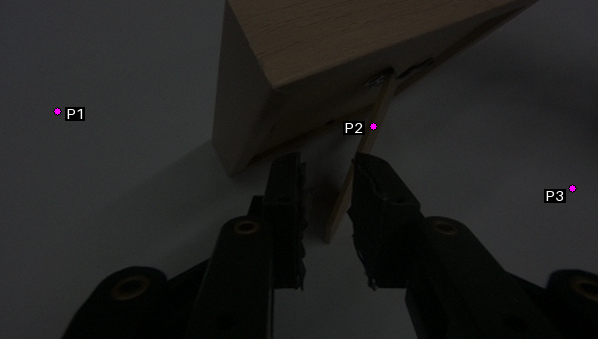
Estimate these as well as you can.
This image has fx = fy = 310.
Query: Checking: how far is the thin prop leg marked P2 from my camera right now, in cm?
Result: about 14.1 cm
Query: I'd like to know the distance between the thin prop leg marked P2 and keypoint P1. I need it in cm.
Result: about 19.8 cm
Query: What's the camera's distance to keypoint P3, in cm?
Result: about 19.9 cm
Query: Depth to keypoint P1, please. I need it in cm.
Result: about 19.5 cm
